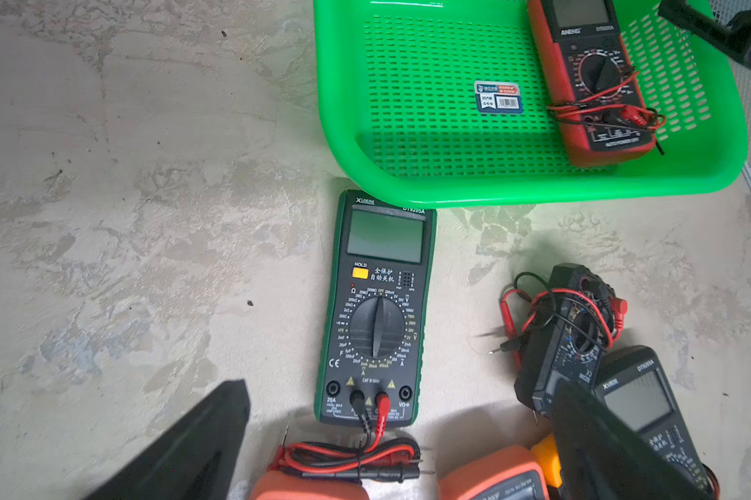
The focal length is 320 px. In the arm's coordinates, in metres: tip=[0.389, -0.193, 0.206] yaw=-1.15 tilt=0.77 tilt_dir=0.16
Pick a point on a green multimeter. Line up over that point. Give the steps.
Green multimeter: pixel (383, 235)
Going straight down, the gripper lands at: (354, 345)
Error right in the image: about 0.020 m
Error up in the image: about 0.080 m
Image right, in the arm's axes = (cos(yaw), sin(yaw)) = (cos(-1.15), sin(-1.15)) = (0.408, -0.913)
Image up, in the arm's axes = (-sin(yaw), cos(yaw)) = (0.913, 0.408)
Move = error right * image right + error up * image up = 0.020 * (0.408, -0.913) + 0.080 * (0.913, 0.408) = (0.081, 0.014) m
Target = tip + move = (0.389, -0.193) + (0.081, 0.014) = (0.470, -0.179) m
Distance to move = sqrt(0.081^2 + 0.014^2) = 0.082 m
Lined up already (within 0.02 m)? 0.082 >= 0.02, so no
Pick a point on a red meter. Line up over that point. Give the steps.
Red meter: pixel (606, 121)
Going straight down, the gripper lands at: (354, 345)
Error right in the image: about 0.235 m
Error up in the image: about 0.190 m
Image right, in the arm's axes = (cos(yaw), sin(yaw)) = (cos(-1.15), sin(-1.15)) = (0.408, -0.913)
Image up, in the arm's axes = (-sin(yaw), cos(yaw)) = (0.913, 0.408)
Move = error right * image right + error up * image up = 0.235 * (0.408, -0.913) + 0.190 * (0.913, 0.408) = (0.269, -0.137) m
Target = tip + move = (0.389, -0.193) + (0.269, -0.137) = (0.658, -0.330) m
Distance to move = sqrt(0.269^2 + (-0.137)^2) = 0.302 m
Lined up already (within 0.02 m)? 0.302 >= 0.02, so no
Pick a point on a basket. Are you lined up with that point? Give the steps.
Basket: pixel (421, 20)
Going straight down, the gripper lands at: (354, 345)
Error right in the image: about 0.061 m
Error up in the image: about 0.305 m
Image right, in the arm's axes = (cos(yaw), sin(yaw)) = (cos(-1.15), sin(-1.15)) = (0.408, -0.913)
Image up, in the arm's axes = (-sin(yaw), cos(yaw)) = (0.913, 0.408)
Move = error right * image right + error up * image up = 0.061 * (0.408, -0.913) + 0.305 * (0.913, 0.408) = (0.303, 0.069) m
Target = tip + move = (0.389, -0.193) + (0.303, 0.069) = (0.692, -0.124) m
Distance to move = sqrt(0.303^2 + 0.069^2) = 0.311 m
Lined up (within 0.02 m)? 0.311 >= 0.02, so no
